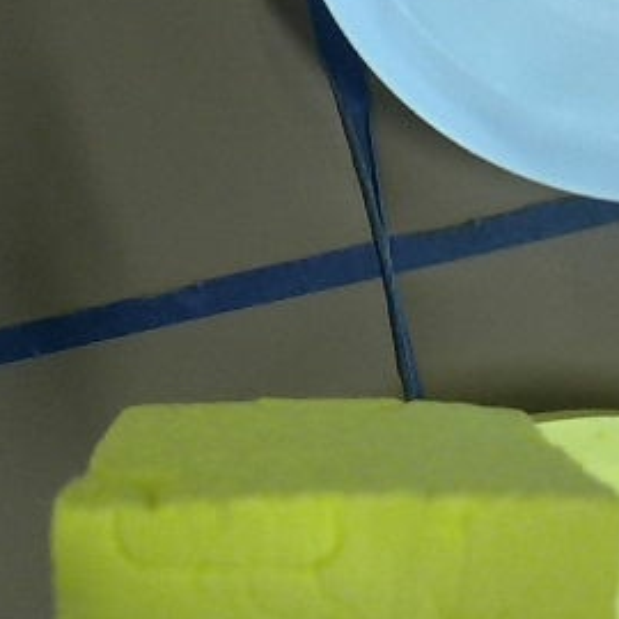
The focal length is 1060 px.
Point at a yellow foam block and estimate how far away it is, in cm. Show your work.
Pixel: (342, 604)
Opposite edges: (58, 605), (613, 605)
Apparent size = 613 − 58 = 555 px
Actual size ≈ 5.8 cm
Distance from the camera = focal length × actual size / apparent size = 1060 × 5.8 / 555 = 11.1 cm
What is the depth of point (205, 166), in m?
0.263
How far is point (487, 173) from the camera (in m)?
0.270
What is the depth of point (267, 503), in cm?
11.2
